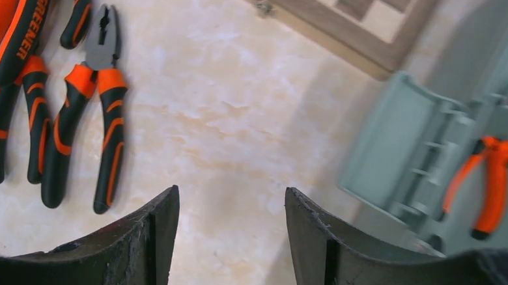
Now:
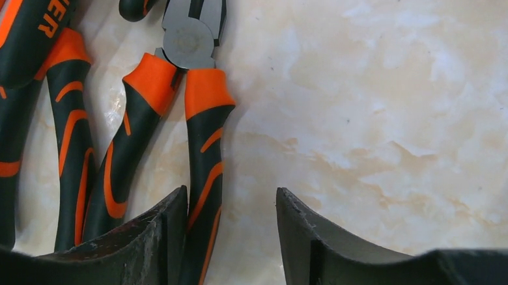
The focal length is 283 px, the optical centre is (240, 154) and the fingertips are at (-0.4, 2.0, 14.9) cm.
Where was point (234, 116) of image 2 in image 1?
[131, 95]
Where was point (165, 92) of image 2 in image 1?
[88, 83]
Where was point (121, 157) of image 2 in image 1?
[64, 119]
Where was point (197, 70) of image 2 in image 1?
[103, 70]
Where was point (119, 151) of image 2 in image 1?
[63, 116]
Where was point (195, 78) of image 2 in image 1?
[102, 74]
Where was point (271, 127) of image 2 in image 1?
[152, 100]
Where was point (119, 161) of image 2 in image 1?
[63, 122]
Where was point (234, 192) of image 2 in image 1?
[134, 138]
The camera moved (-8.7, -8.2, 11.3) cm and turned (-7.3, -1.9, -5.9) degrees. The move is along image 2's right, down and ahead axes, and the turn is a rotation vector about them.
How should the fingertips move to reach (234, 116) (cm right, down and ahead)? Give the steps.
In image 1: (131, 95)
Lens distortion: small
With the camera's turn undone = (131, 95) rotated by (7.3, 1.9, 5.9) degrees = (146, 46)
Parallax in x = 146 - 234 = -88 px
Pixels from centre = 146 - 240 = -94 px
Depth = (focal length × move right - pixels from centre × move ahead) / parallax = (283 × (-8.7) - (-94) × 11.3) / (-88) = (-2462.1 - (-1062.2)) / (-88) = -1399.9 / (-88) = 15.9 cm
Right of the camera = (x - centre x) × depth / focal length = (234 - 240) × 15.9 / 283 = -0.3 cm
Down from the camera = (y - centre y) × depth / focal length = (116 - 154) × 15.9 / 283 = -2.1 cm
From the fingertips = (right, down, depth) - fingertips = (-0.3, -2.1, 15.9) - (-0.4, 2.0, 14.9) = (0.1, -4.1, 1.0) cm
Would the fingertips close on that exact spot? no
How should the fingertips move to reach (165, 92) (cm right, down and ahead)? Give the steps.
In image 1: (88, 83)
Lens distortion: small
With the camera's turn undone = (88, 83) rotated by (7.3, 1.9, 5.9) degrees = (104, 29)
Parallax in y = 29 - 92 = -63 px
Pixels from centre = 29 - 154 = -125 px
Depth = (focal length × move down - pixels from centre × move ahead) / parallax = (283 × (-8.2) - (-125) × 11.3) / (-63) = (-2320.6 - (-1412.5)) / (-63) = -908.1 / (-63) = 14.4 cm
Right of the camera = (x - centre x) × depth / focal length = (165 - 240) × 14.4 / 283 = -3.8 cm
Down from the camera = (y - centre y) × depth / focal length = (92 - 154) × 14.4 / 283 = -3.2 cm
From the fingertips = (right, down, depth) - fingertips = (-3.8, -3.2, 14.4) - (-0.4, 2.0, 14.9) = (-3.4, -5.2, -0.5) cm
Would the fingertips close on that exact spot? no
